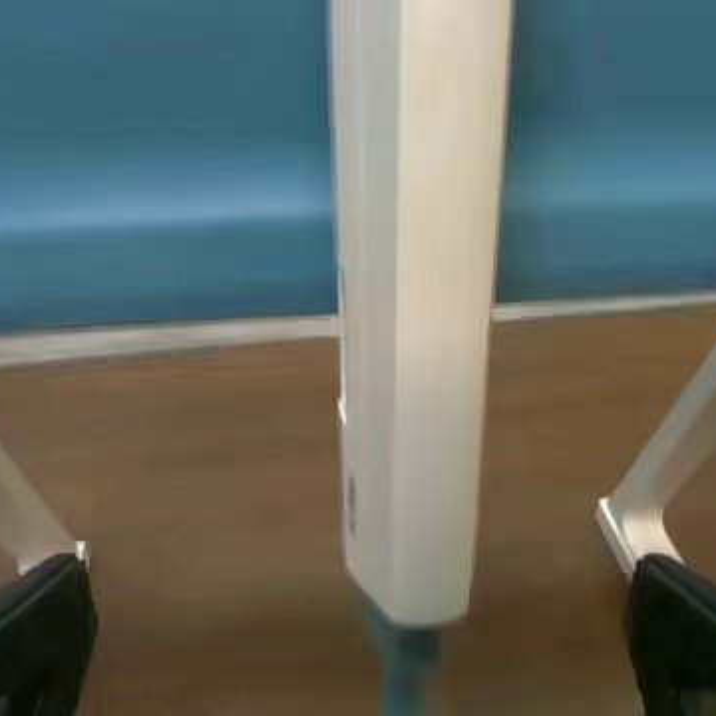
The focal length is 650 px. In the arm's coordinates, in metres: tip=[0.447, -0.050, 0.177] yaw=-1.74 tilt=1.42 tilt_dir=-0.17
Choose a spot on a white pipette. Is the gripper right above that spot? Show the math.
White pipette: pixel (412, 319)
Spot straight below the gripper: below the image
Gap right in the image ~ 0.009 m
Gap up in the image ~ 0.021 m
Image right, in the arm's axes = (cos(yaw), sin(yaw)) = (cos(-1.74), sin(-1.74)) = (-0.168, -0.986)
Image up, in the arm's axes = (-sin(yaw), cos(yaw)) = (0.986, -0.168)
Move = gap right * image right + gap up * image up = 0.009 * (-0.168, -0.986) + 0.021 * (0.986, -0.168) = (0.019, -0.012) m
New position = tip + move = (0.447, -0.050) + (0.019, -0.012) = (0.466, -0.062) m
Distance to move = sqrt(0.019**2 + (-0.012)**2) = 0.022 m
Lined up (within 0.02 m)? 0.022 >= 0.02, so no
